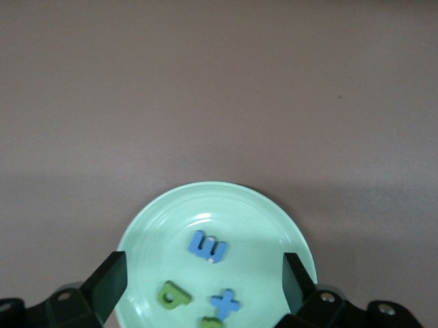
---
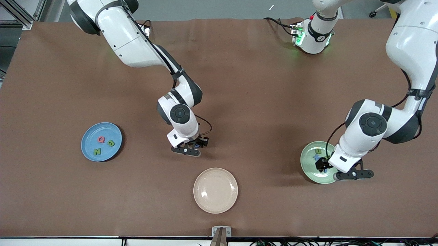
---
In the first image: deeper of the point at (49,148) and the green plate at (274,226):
point at (49,148)
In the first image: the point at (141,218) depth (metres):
0.268
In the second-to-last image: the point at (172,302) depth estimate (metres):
0.273
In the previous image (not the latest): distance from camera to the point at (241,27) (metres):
0.304
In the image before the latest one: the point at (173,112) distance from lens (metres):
0.302
